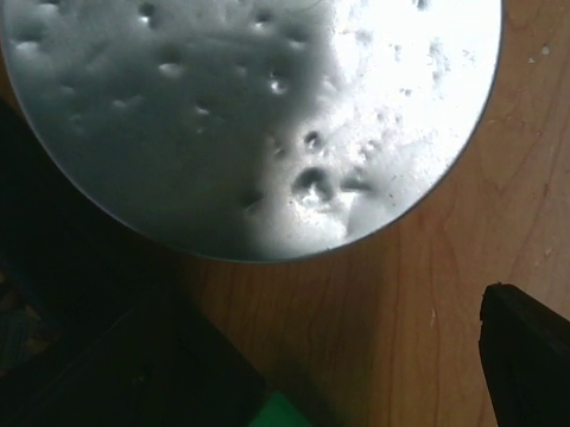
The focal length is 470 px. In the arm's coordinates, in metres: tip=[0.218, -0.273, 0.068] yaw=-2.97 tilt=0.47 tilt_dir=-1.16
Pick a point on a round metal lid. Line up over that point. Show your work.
Round metal lid: at (251, 44)
Spot straight below the gripper: (349, 256)
Gap right in the picture ~ -0.011 m
Gap up in the picture ~ 0.053 m
Picture right, in the arm's axes = (cos(yaw), sin(yaw)) = (cos(-2.97), sin(-2.97)) = (-0.985, -0.171)
Picture up, in the arm's axes = (-sin(yaw), cos(yaw)) = (0.171, -0.985)
Move = gap right * picture right + gap up * picture up = -0.011 * (-0.985, -0.171) + 0.053 * (0.171, -0.985) = (0.020, -0.050) m
Target = tip + move = (0.218, -0.273) + (0.020, -0.050) = (0.238, -0.323) m
Distance to move = sqrt(0.020**2 + (-0.050)**2) = 0.054 m
Lined up before moving (within 0.02 m)? 0.054 >= 0.02, so no
